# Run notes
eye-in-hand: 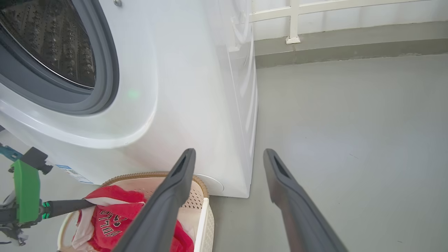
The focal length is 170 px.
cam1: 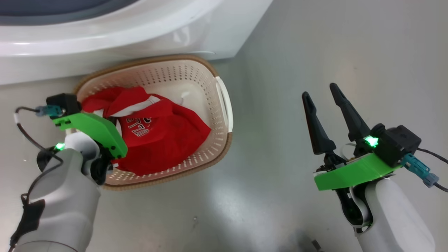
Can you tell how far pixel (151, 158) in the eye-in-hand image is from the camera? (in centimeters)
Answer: 38.5 centimeters
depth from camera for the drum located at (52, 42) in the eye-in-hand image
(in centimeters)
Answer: 49.5 centimeters
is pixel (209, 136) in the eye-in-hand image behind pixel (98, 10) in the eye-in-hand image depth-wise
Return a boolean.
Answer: true
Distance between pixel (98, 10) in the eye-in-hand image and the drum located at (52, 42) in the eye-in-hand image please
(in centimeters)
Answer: 49.2 centimeters
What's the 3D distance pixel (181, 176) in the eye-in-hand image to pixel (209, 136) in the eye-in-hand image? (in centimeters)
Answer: 21.0 centimeters
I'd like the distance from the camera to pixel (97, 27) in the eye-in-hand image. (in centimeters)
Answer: 21.0 centimeters
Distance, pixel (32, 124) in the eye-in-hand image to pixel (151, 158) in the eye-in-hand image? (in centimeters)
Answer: 30.5 centimeters
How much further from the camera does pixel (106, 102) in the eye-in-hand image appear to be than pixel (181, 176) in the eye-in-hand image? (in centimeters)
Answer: 22.4 centimeters
